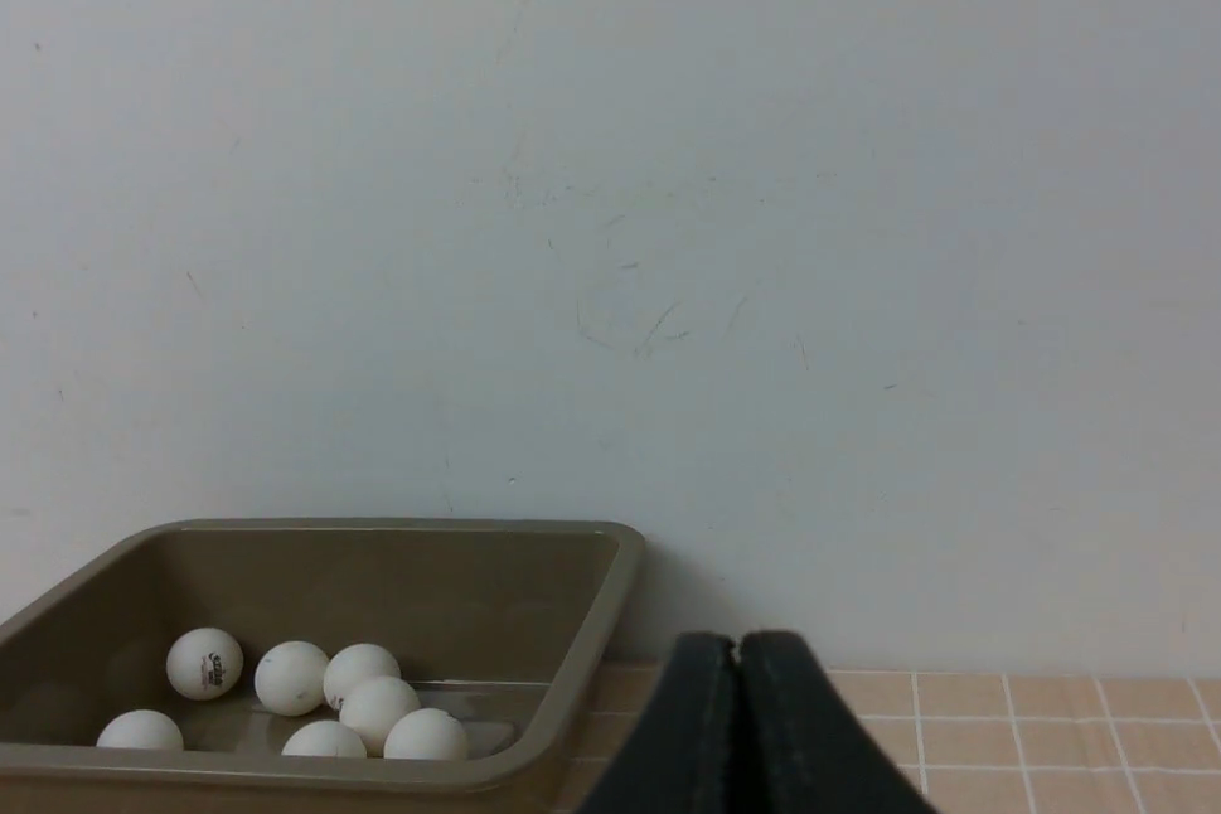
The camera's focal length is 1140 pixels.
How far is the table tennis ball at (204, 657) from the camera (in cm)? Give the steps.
Physical size ≈ 3.9 cm
Edges: (204, 628), (204, 699)
Size in pixels = 699 − 628 = 71 px
Distance = focal length × physical size / size in pixels = 1140 × 3.9 / 71 = 62.6 cm
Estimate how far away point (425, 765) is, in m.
0.434
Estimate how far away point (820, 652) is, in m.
0.648
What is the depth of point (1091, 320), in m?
0.558
